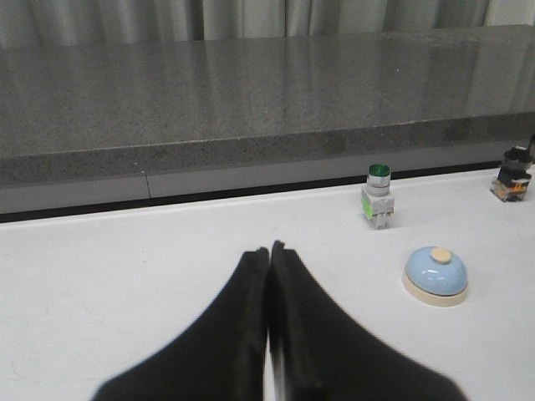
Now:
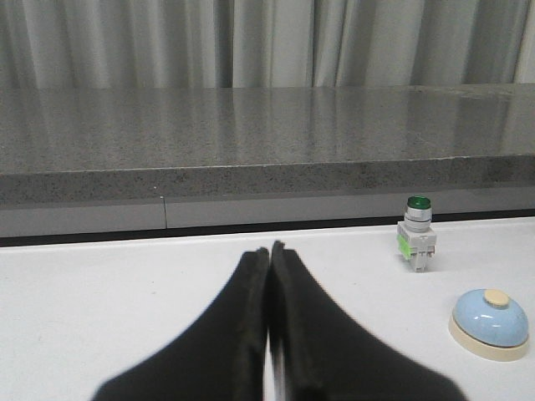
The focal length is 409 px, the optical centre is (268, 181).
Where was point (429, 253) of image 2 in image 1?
[388, 213]
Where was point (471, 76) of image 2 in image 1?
[442, 19]
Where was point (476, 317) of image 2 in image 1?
[423, 272]
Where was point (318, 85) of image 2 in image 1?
[291, 35]
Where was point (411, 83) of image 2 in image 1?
[384, 28]
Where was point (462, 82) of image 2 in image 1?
[434, 25]
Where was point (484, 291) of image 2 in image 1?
[431, 249]
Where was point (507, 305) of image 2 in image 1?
[450, 261]
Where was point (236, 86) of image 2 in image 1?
[208, 38]
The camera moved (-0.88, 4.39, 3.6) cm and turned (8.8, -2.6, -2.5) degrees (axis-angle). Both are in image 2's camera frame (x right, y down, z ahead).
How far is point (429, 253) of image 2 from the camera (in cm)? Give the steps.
Match in image 1: (388, 213)
Lens distortion: small
Without the rotation = (388, 213) rotated by (-8.8, 2.6, 2.5) degrees = (409, 284)
Disparity in y = 284 - 253 = 31 px
Pixels from centre = 284 - 181 = 103 px
Depth = (focal length * move down - pixels from centre * move ahead) / disparity = (409 * 4.39 - 103 * 3.6) / 31 = (1795.51 - 370.8) / 31 = 1424.71 / 31 = 46.0 cm
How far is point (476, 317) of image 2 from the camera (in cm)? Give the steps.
Match in image 1: (423, 272)
Lens distortion: small
Without the rotation = (423, 272) rotated by (-8.8, 2.6, 2.5) degrees = (447, 351)
Disparity in y = 351 - 317 = 34 px
Pixels from centre = 351 - 181 = 170 px
Depth = (focal length * move down - pixels from centre * move ahead) / disparity = (409 * 4.39 - 170 * 3.6) / 34 = (1795.51 - 612) / 34 = 1183.51 / 34 = 34.8 cm
